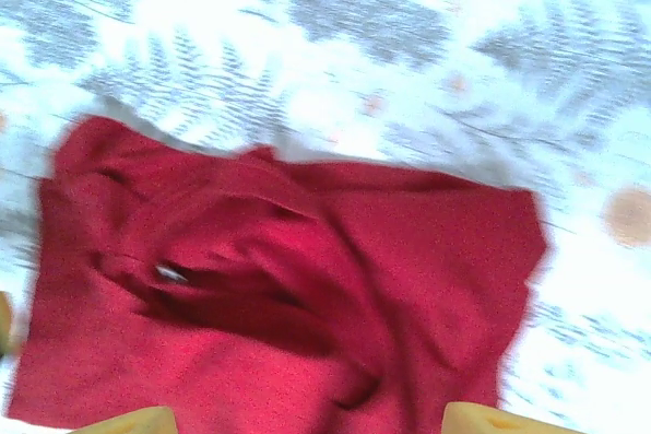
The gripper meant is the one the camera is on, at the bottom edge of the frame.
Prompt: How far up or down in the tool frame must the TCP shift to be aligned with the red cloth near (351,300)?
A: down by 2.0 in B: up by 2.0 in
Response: A: down by 2.0 in

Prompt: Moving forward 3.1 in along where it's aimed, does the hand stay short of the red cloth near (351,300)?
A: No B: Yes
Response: B: Yes

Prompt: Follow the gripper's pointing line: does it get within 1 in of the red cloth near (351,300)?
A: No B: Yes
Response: A: No

